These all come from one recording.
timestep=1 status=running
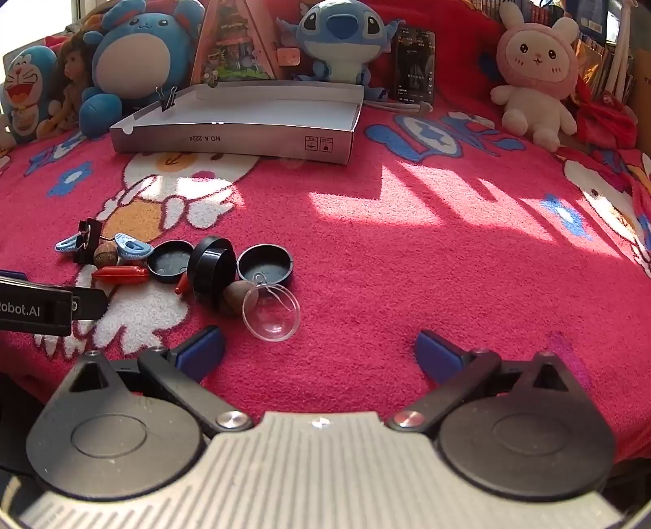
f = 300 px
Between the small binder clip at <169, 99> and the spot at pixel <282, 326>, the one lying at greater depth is the small binder clip at <169, 99>.
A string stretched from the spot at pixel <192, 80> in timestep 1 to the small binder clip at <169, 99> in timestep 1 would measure 4 inches.
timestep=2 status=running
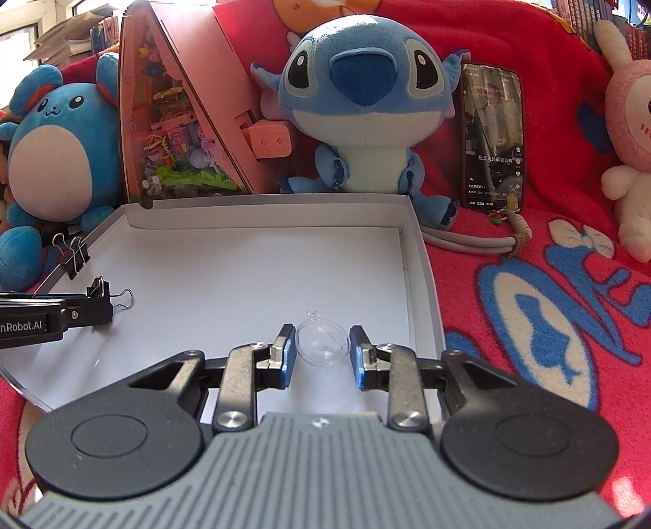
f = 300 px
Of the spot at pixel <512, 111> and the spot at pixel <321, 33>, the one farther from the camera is the spot at pixel <512, 111>.
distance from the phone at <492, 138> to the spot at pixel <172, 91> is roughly 13 inches
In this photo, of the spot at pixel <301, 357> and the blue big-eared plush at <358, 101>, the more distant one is the blue big-eared plush at <358, 101>.
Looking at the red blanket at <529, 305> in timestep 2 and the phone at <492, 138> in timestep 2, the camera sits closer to the red blanket.
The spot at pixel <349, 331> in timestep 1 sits 6 inches from the camera.
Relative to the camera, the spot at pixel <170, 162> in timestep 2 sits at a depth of 11 inches.
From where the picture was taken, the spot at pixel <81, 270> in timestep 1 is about 7 inches away.
